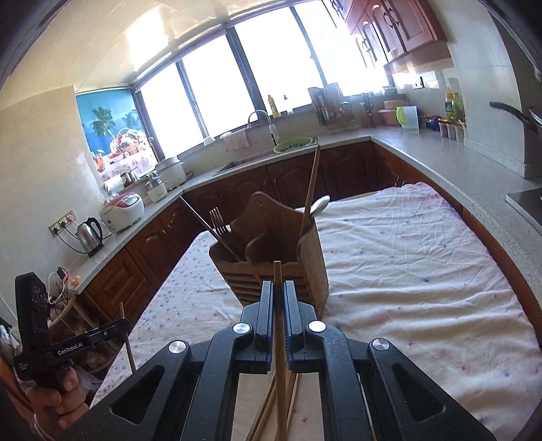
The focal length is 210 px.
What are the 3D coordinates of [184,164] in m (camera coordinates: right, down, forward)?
(-0.977, -0.741, 2.017)

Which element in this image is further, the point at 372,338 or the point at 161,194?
the point at 161,194

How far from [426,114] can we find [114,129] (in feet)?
9.178

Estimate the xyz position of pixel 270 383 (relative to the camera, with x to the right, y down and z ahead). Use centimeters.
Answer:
(-0.6, 19.6, 22.0)

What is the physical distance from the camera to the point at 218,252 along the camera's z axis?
1.003 feet

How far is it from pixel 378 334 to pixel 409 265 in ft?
0.477

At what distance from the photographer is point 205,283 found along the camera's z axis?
464 millimetres

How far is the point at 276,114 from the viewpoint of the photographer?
1.601 meters

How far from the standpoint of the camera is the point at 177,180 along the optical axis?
178.0 centimetres

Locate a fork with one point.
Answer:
(218, 221)

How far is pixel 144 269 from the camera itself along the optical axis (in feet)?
3.543

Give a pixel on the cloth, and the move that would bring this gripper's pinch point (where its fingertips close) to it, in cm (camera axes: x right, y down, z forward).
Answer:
(423, 271), offset (24.7, 2.8, 15.4)

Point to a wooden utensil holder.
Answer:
(274, 257)

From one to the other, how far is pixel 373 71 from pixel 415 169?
1211mm

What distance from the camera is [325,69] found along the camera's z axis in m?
1.451

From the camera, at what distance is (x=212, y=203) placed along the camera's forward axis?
154.9 cm

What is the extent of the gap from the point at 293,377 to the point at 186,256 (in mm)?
510

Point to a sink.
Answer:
[250, 157]

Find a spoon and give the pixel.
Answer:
[320, 203]

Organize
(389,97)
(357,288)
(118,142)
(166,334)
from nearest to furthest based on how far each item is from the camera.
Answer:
(357,288) → (166,334) → (389,97) → (118,142)

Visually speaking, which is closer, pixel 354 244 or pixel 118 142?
pixel 354 244

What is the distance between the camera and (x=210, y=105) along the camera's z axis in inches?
71.30
